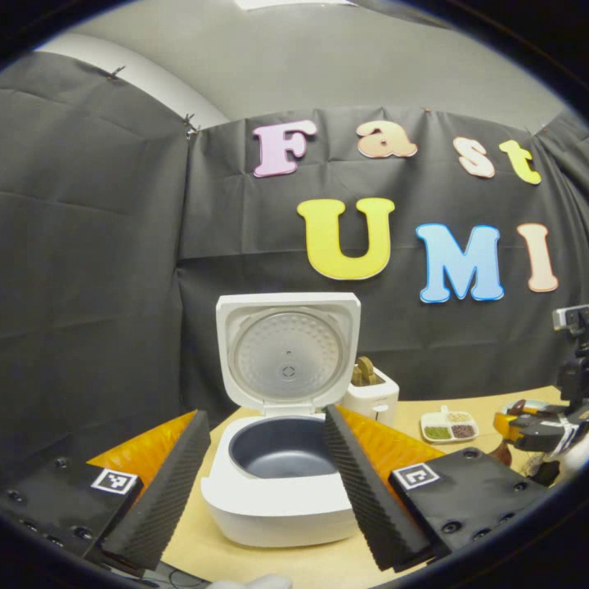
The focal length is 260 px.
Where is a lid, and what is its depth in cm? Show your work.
Pixel: (285, 330)
Opposite edges: (220, 356), (355, 350)
Span in pixels = sqrt((355 - 220)**2 + (356 - 350)**2) = 135 px
Real span ~ 25.4 cm
Distance from the camera = focal length * real span / span in pixels = 260 * 25.4 / 135 = 48.9 cm
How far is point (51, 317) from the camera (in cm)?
58.1
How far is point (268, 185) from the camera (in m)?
1.04
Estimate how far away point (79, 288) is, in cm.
67.9
